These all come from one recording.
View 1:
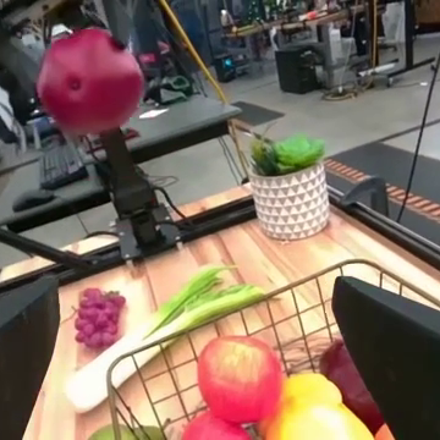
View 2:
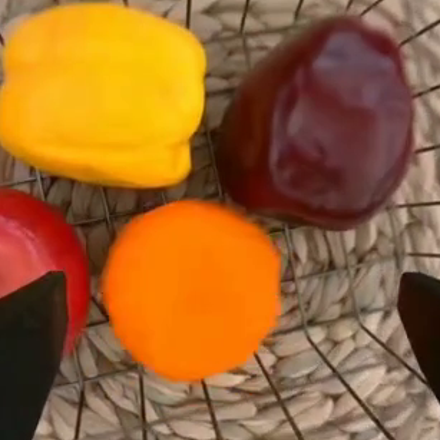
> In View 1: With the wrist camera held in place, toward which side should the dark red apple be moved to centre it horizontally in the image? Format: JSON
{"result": "right"}
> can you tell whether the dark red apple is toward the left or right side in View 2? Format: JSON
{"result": "right"}
